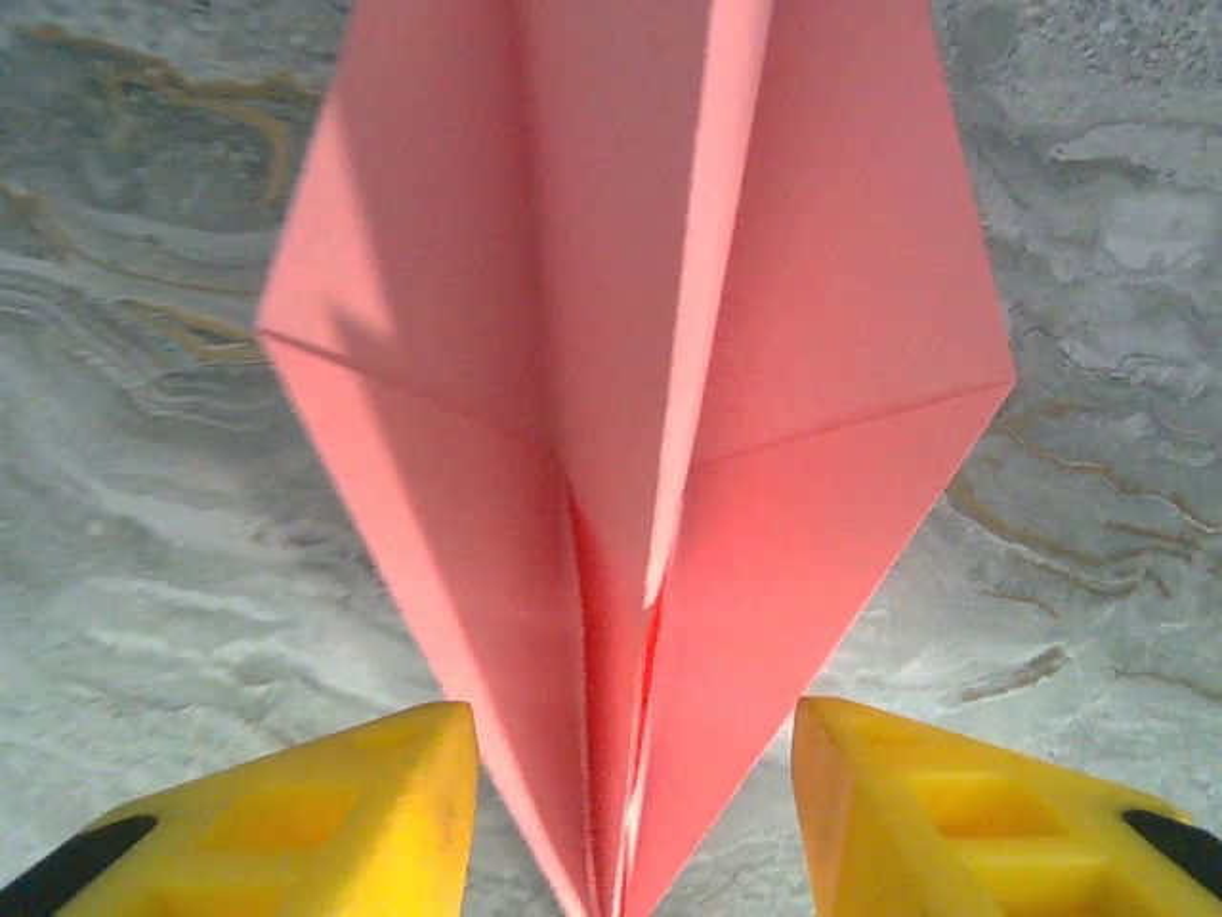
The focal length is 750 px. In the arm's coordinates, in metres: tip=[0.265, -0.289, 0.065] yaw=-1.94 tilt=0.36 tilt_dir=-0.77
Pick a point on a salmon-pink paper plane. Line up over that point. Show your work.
Salmon-pink paper plane: at (634, 333)
Going straight down, the gripper lands at: (607, 665)
Error right in the image ~ 0.003 m
Error up in the image ~ 0.050 m
Image right, in the arm's axes = (cos(yaw), sin(yaw)) = (cos(-1.94), sin(-1.94)) = (-0.361, -0.933)
Image up, in the arm's axes = (-sin(yaw), cos(yaw)) = (0.933, -0.361)
Move = error right * image right + error up * image up = 0.003 * (-0.361, -0.933) + 0.050 * (0.933, -0.361) = (0.046, -0.021) m
Target = tip + move = (0.265, -0.289) + (0.046, -0.021) = (0.311, -0.310) m
Distance to move = sqrt(0.046**2 + (-0.021)**2) = 0.051 m
Lined up already (within 0.02 m)? 0.051 >= 0.02, so no
